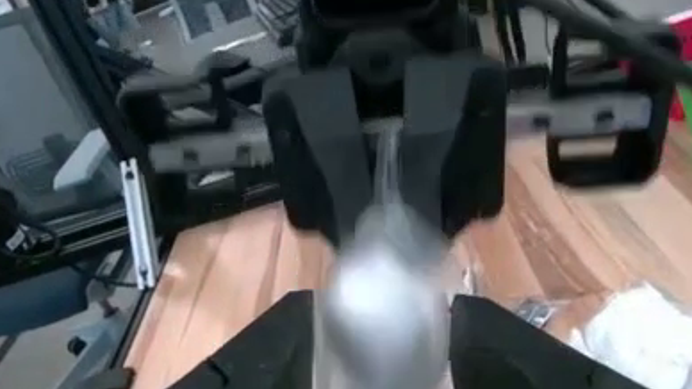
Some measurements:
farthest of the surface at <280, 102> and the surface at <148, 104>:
surface at <148, 104>
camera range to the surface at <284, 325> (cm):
9
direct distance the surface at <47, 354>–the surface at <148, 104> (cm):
234
